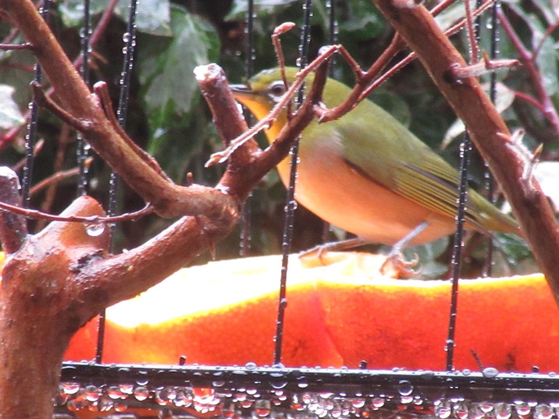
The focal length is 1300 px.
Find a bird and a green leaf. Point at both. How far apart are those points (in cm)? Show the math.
Bird: at (371, 170), depth: about 44.5 cm
Green leaf: at (174, 72), depth: about 45.9 cm
Difference in the image plane: about 7.7 cm
Depth difference = 45.9 - 44.5 = 1.4 cm
Distance = sqrt(difference in the image plane^2 + depth difference^2) = sqrt(7.7^2 + 1.4^2) = 7.8 cm
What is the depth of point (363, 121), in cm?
46.6
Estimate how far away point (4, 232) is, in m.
0.277
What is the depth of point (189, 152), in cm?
48.4
